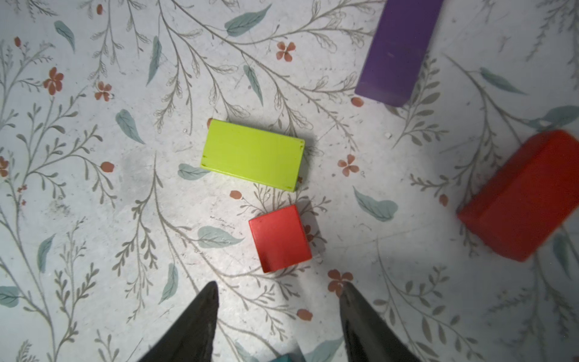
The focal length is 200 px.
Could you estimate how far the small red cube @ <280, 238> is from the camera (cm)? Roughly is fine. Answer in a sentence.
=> The small red cube @ <280, 238> appears at a camera distance of 12 centimeters.
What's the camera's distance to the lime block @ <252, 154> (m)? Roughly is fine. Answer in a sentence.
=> From the viewpoint of this photo, the lime block @ <252, 154> is 0.12 meters away.
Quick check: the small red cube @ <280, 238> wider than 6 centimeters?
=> nope
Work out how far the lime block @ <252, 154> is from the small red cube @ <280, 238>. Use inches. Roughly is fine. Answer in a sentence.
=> The segment joining the lime block @ <252, 154> and the small red cube @ <280, 238> has a length of 2 inches.
